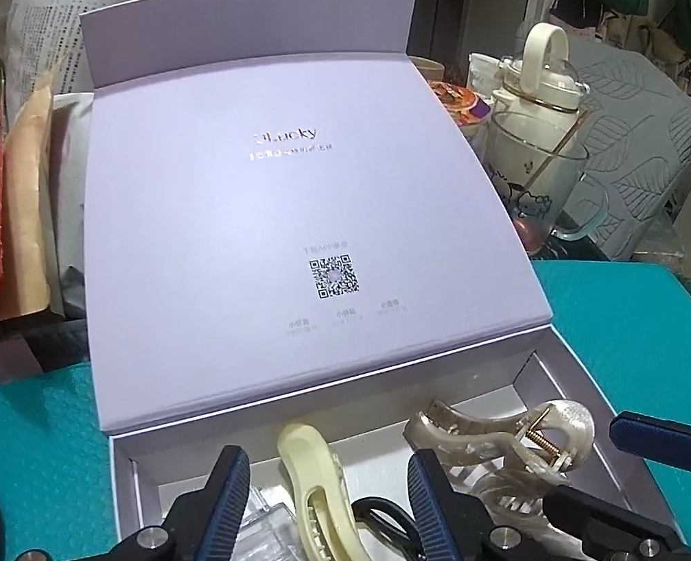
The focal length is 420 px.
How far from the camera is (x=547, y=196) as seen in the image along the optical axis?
303mm

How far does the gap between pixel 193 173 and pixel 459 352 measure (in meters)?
0.156

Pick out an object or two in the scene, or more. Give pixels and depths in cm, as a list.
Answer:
- pale lilac box (123,500): 12.7 cm
- cream clip (346,556): 13.7 cm

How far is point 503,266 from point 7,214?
26.9cm

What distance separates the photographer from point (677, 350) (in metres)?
0.269

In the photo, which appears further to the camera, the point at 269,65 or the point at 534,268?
the point at 534,268

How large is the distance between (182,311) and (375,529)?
0.131 meters

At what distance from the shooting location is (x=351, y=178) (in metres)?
0.214

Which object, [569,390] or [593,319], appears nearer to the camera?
[569,390]

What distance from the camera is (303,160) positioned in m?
0.214

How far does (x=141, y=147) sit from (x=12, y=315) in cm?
11.4

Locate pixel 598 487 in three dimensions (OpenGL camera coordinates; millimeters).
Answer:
(134, -101, -171)

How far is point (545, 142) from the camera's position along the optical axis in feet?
1.105

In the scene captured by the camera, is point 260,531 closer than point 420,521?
No

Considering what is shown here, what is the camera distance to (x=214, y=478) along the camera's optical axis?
0.308 ft

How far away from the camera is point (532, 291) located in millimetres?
208

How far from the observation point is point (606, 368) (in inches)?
9.88

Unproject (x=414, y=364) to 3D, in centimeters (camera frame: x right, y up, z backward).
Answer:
(3.0, -3.6, -17.9)
